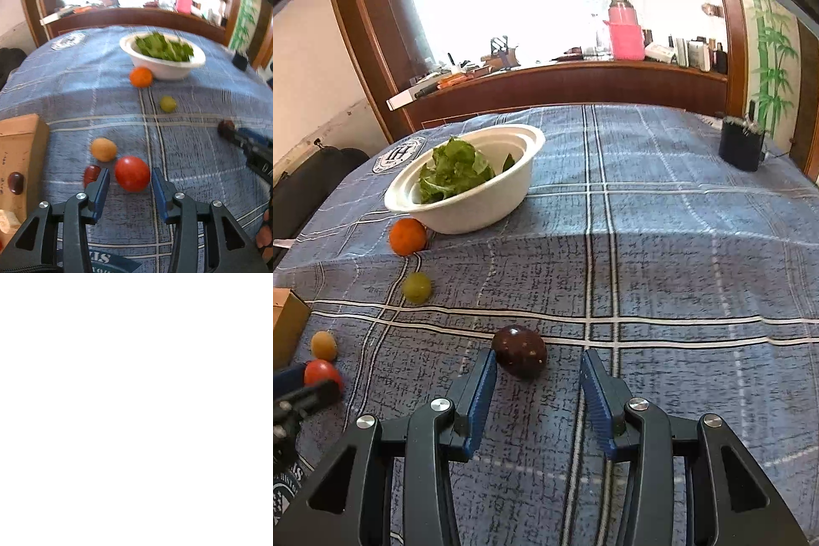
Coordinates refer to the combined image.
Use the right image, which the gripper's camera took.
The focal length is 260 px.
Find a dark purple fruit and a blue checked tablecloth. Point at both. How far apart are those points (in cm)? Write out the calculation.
Dark purple fruit: at (520, 351), depth ≈ 12.1 cm
Blue checked tablecloth: at (677, 260), depth ≈ 15.0 cm
Gap in the image plane ≈ 11.0 cm
Depth gap = 15.0 − 12.1 = 2.9 cm
Total distance = √(gap in the image plane² + depth gap²) = √(11.0² + 2.9²) = 11.4 cm
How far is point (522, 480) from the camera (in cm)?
9.8
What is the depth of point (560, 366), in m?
0.13
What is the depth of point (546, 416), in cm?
11.6
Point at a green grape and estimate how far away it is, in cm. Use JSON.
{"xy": [417, 287], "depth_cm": 17.0}
